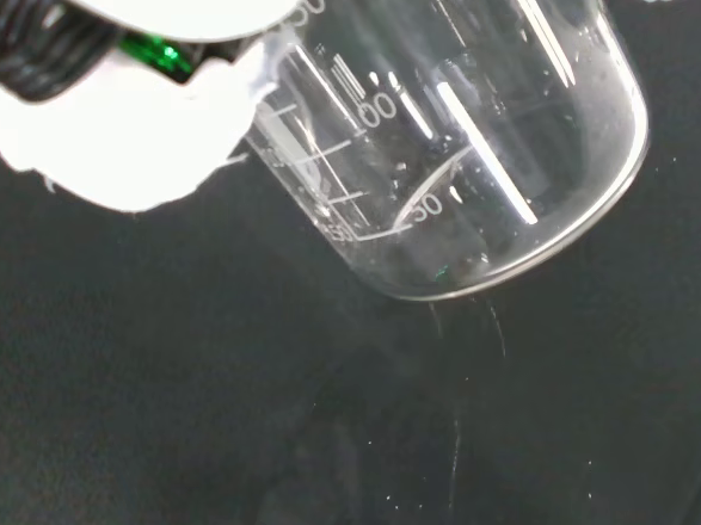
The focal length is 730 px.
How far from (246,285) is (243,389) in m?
0.038

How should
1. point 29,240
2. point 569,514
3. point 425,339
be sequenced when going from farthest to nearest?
point 569,514, point 425,339, point 29,240

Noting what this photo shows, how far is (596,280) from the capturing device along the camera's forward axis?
350 millimetres

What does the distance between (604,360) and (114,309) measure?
0.233 m

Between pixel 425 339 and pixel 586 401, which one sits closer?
pixel 425 339

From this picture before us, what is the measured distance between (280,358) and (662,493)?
22.9 cm

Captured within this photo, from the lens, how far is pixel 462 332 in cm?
31.3

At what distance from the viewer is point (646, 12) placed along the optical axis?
14.06 inches

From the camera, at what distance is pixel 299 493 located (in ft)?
0.902

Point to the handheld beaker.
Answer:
[462,143]

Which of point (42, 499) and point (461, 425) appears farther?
point (461, 425)

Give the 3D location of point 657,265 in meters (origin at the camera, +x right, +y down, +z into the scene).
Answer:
(0.154, 0.002, 0.371)

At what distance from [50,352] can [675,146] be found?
30.7cm

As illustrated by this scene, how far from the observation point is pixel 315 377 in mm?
278

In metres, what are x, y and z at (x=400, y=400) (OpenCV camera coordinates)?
(0.020, 0.056, 0.298)

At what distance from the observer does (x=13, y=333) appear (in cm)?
22.5

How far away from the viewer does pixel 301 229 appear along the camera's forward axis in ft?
0.895

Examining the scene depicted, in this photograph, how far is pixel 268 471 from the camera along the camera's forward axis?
0.268 m
